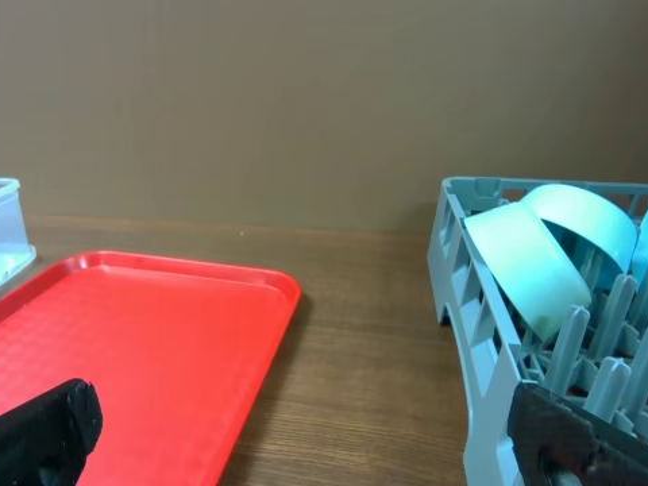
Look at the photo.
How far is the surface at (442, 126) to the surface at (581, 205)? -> Close to 22.4 cm.
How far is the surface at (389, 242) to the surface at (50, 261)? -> Close to 44.3 cm.
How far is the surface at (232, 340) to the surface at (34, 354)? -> Close to 17.8 cm.
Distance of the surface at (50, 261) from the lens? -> The depth is 53.9 cm.
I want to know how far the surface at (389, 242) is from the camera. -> 60.5 cm, roughly.
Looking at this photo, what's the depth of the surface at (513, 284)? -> I'd say 32.1 cm.
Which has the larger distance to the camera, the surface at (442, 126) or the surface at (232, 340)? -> It would be the surface at (442, 126).
